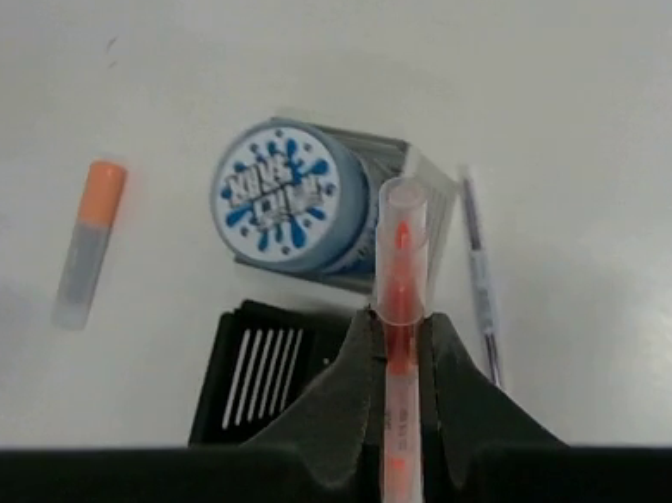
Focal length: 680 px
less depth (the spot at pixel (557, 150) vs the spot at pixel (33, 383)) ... the spot at pixel (557, 150)
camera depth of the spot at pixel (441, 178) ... 376 millimetres
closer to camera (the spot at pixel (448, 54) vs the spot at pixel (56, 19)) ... the spot at pixel (448, 54)
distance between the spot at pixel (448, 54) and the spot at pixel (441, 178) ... 92 millimetres
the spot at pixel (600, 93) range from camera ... 379 millimetres
